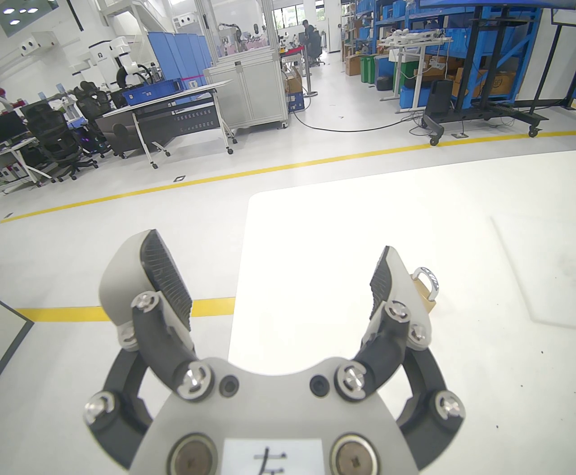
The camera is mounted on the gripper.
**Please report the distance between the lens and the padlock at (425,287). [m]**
0.3

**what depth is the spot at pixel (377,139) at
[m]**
2.3

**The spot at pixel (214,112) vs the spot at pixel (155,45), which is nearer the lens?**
spot at pixel (214,112)

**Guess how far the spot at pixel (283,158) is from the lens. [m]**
2.3

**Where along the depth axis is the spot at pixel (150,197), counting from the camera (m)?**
2.2

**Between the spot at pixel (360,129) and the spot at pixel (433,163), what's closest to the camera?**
spot at pixel (433,163)

